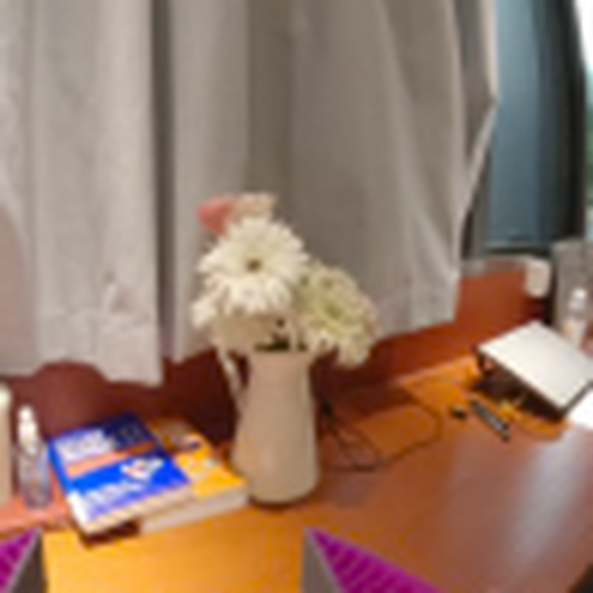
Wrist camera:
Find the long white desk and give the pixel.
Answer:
Not in the image.
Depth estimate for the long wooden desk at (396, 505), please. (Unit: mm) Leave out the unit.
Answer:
692
